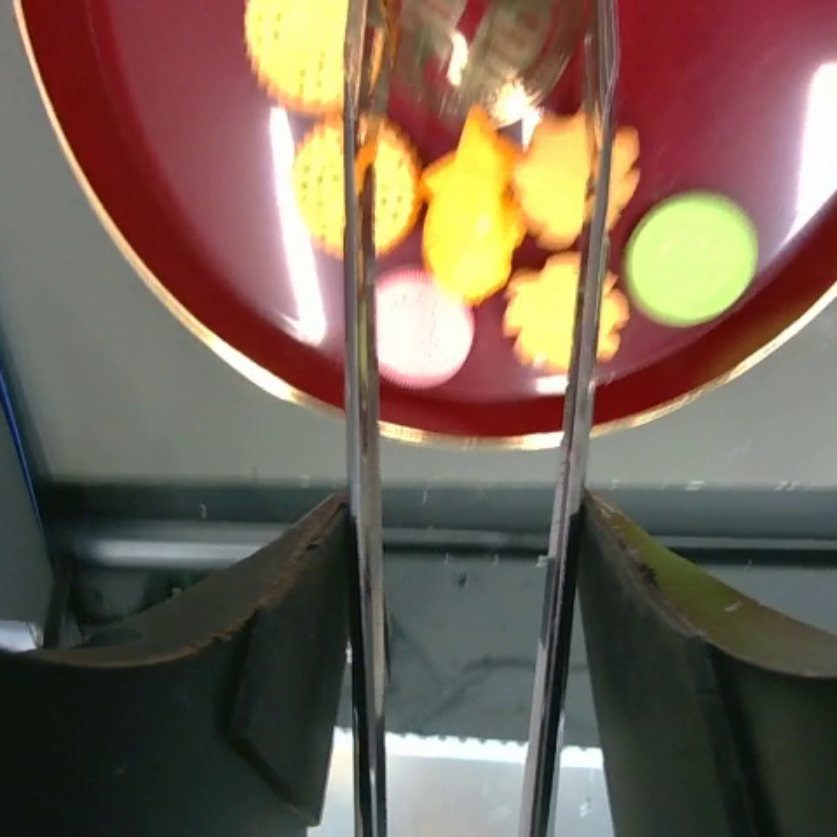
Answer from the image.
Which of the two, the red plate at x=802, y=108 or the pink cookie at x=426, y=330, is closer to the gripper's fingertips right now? the pink cookie
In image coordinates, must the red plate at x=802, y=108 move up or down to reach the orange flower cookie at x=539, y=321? down
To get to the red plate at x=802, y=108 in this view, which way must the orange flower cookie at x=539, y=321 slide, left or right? right
